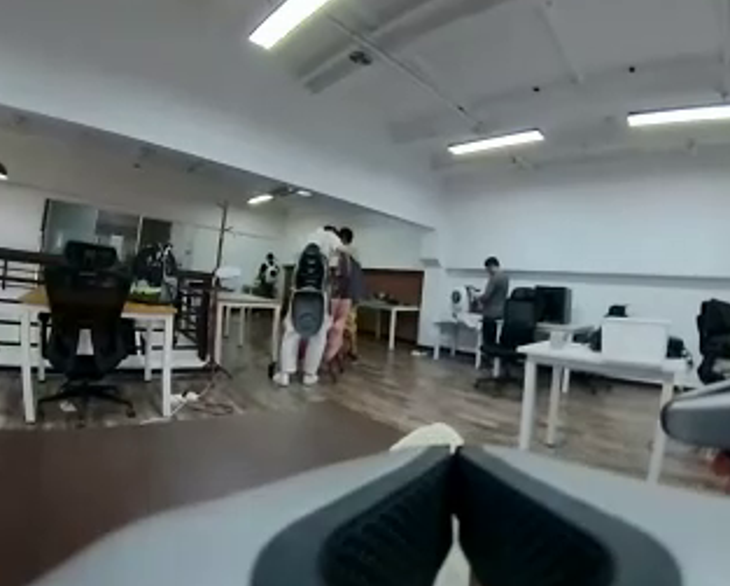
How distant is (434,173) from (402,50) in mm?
2795

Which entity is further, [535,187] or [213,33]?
[535,187]

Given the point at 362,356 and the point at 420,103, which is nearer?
the point at 420,103

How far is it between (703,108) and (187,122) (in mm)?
4744

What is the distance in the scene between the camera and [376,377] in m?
3.930

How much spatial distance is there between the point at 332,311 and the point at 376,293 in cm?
279.6

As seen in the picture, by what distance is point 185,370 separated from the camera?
11.388 ft

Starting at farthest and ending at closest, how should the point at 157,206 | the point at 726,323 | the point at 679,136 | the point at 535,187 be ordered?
the point at 157,206 → the point at 535,187 → the point at 679,136 → the point at 726,323

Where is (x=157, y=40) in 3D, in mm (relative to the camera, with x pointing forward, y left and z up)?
(2855, 2147, 2371)

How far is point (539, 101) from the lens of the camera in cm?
321.0

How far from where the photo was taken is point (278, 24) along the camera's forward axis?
2.143m

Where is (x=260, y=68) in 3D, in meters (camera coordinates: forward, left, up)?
(3.576, 1.275, 2.475)

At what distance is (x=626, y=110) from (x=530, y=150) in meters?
1.511

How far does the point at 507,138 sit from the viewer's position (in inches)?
131.81

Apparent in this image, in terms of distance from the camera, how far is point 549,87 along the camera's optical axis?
3079mm

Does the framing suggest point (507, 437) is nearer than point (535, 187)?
Yes

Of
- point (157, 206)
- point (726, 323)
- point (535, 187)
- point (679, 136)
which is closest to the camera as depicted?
point (726, 323)

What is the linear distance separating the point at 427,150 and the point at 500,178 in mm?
1279

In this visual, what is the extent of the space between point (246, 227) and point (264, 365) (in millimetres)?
3148

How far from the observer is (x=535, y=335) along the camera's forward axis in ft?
11.439

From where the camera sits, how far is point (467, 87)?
3496 mm

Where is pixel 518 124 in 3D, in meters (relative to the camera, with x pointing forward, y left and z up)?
(3.628, -1.771, 2.017)

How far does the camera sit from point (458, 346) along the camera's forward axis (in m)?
5.190
